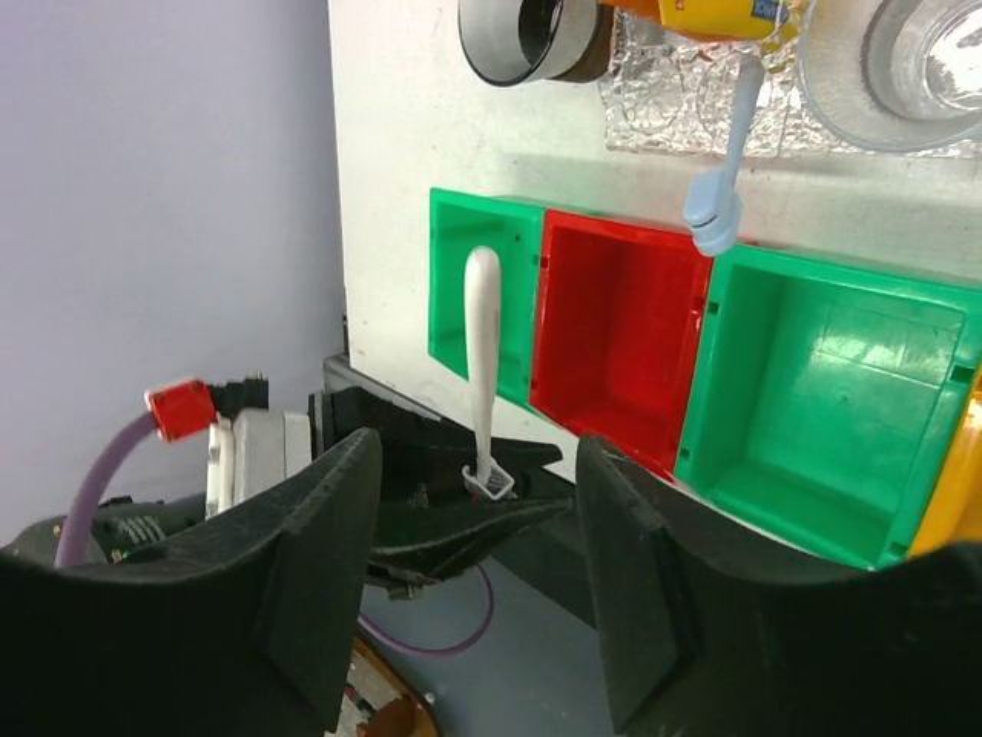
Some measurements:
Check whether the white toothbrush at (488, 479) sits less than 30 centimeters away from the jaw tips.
yep
